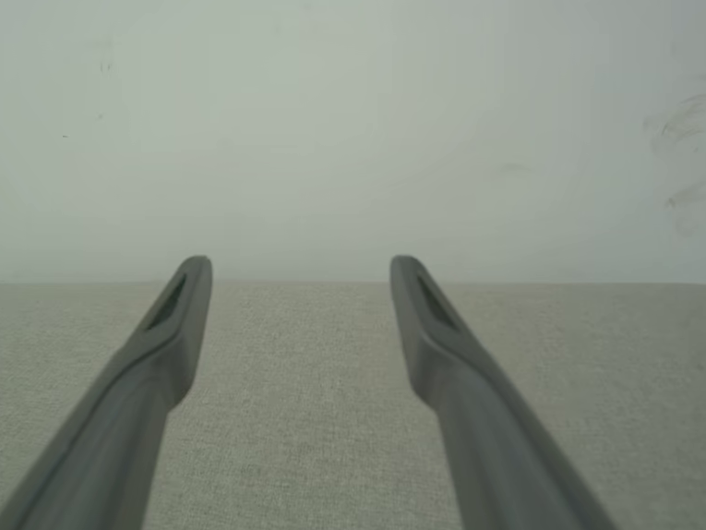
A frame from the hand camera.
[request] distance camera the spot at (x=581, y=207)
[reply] About 0.621 metres from the camera.
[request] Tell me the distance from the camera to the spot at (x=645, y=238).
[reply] Depth: 0.634 metres.
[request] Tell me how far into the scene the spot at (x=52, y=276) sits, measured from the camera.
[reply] Depth: 0.750 metres.
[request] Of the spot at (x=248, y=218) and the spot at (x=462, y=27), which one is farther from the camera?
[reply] The spot at (x=248, y=218) is deeper.
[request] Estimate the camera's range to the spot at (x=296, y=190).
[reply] Its depth is about 0.640 metres.
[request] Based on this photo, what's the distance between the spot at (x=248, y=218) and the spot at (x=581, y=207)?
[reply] 0.457 metres or so.
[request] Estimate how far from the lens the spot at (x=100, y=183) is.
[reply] Estimated at 0.661 metres.
